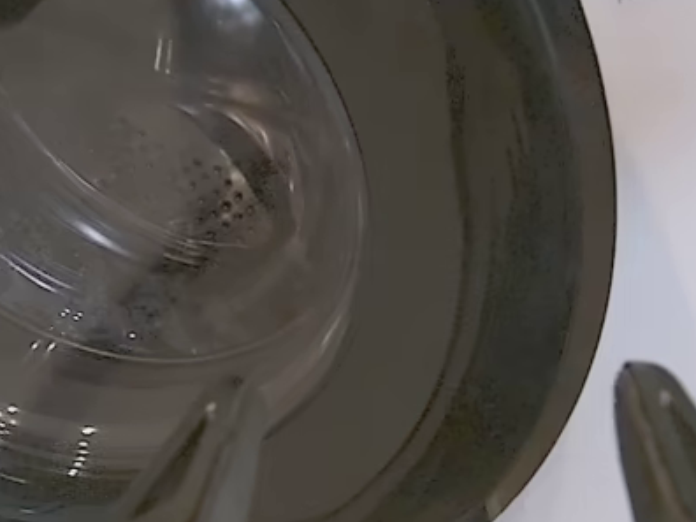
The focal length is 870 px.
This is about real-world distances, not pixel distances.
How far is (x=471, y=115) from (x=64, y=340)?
250mm

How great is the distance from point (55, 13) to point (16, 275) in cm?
13.3

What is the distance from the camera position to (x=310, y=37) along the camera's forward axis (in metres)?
0.31

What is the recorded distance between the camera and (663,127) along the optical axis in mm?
323

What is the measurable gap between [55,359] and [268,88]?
186 millimetres

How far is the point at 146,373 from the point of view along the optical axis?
44.2cm

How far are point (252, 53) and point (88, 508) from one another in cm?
24.6

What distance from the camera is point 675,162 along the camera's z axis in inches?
13.00

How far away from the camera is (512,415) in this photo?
347 millimetres

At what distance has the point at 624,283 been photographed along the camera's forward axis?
361 millimetres

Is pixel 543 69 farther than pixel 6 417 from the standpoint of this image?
No

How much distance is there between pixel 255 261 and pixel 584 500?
20.6 centimetres

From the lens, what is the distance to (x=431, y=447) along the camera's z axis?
1.221 ft

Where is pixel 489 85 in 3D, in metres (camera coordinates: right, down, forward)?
(0.047, -0.058, 0.285)

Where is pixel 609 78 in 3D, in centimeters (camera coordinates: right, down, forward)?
(9.8, -6.8, 31.6)

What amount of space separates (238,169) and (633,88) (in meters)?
0.17

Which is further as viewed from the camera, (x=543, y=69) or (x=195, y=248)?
(x=195, y=248)

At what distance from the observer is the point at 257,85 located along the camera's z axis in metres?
0.36

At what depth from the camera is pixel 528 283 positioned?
31.7cm

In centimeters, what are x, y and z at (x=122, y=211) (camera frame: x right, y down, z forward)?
(-10.2, -2.1, 40.6)
